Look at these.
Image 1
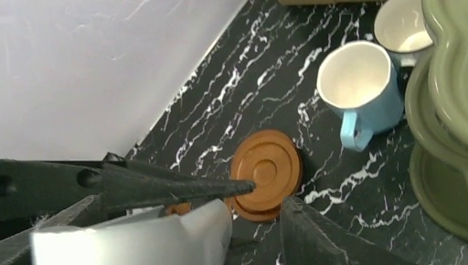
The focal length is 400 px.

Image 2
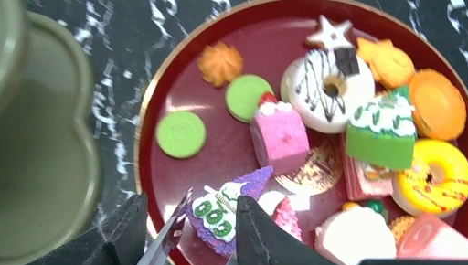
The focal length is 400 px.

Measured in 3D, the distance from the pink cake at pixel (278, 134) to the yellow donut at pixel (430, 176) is 14.2 cm.
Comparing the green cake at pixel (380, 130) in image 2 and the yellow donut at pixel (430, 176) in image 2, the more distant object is the yellow donut.
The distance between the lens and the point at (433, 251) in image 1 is 44.2 cm.
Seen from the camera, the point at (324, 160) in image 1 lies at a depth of 55.3 cm.
